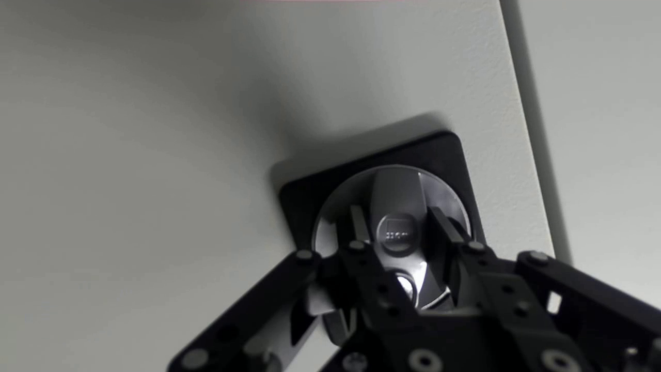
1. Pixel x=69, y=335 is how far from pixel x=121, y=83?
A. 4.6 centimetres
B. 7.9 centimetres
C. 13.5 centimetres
C.
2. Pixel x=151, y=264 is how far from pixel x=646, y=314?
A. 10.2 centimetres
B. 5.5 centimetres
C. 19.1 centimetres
C.
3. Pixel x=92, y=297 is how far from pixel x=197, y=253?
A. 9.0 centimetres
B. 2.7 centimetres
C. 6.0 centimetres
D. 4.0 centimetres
C.
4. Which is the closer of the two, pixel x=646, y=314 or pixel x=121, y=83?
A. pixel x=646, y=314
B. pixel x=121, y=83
A.
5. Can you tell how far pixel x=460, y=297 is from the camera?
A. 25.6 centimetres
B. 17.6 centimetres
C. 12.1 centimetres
C.
